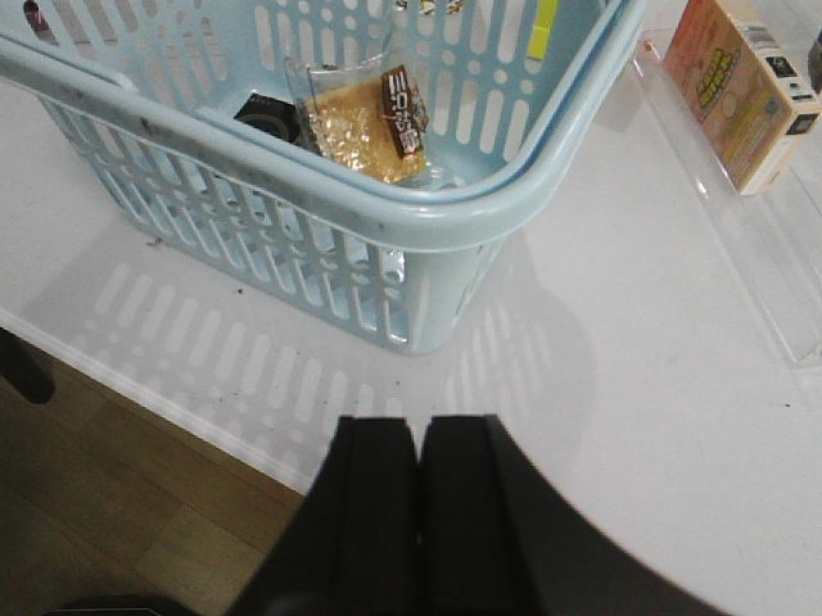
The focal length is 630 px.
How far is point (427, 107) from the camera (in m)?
0.462
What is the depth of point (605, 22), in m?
0.297
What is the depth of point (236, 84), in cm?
51.2
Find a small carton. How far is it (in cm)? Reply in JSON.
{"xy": [754, 108], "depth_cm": 44.6}
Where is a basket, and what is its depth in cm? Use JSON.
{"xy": [161, 77], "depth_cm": 44.4}
